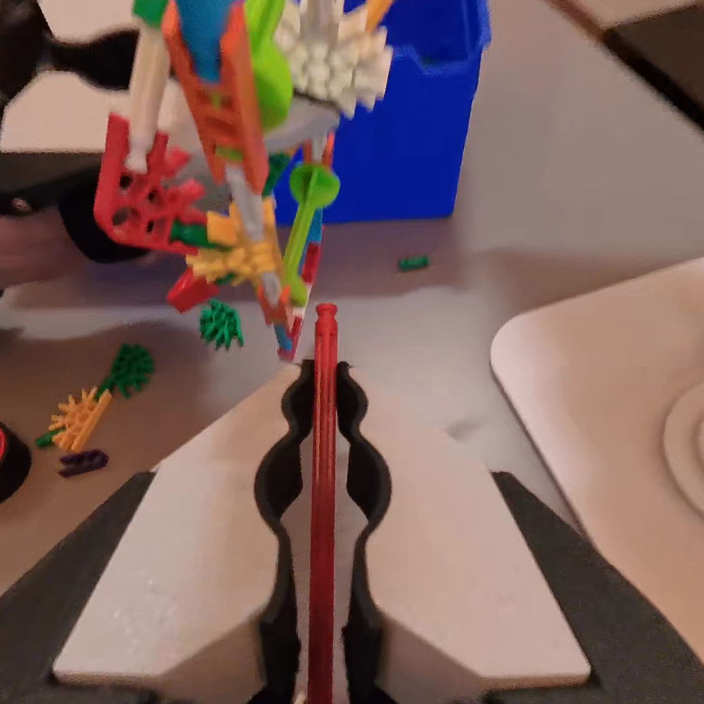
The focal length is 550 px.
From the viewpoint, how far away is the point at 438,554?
7.6cm

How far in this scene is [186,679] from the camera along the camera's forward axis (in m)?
0.06

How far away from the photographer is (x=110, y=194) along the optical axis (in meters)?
0.12

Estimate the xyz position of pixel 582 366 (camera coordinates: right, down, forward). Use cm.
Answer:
(11.2, 1.0, 27.7)

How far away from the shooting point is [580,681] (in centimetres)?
6.0

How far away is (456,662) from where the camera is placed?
0.06 m

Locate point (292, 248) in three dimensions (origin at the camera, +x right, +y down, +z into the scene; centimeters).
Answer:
(-2.1, -3.4, 19.5)

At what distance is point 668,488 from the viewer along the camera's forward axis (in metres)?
0.23

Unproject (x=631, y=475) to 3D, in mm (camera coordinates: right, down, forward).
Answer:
(120, 55, 238)

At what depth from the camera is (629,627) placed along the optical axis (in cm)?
6.7

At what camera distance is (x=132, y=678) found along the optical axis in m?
0.06

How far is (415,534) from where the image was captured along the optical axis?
8.0cm
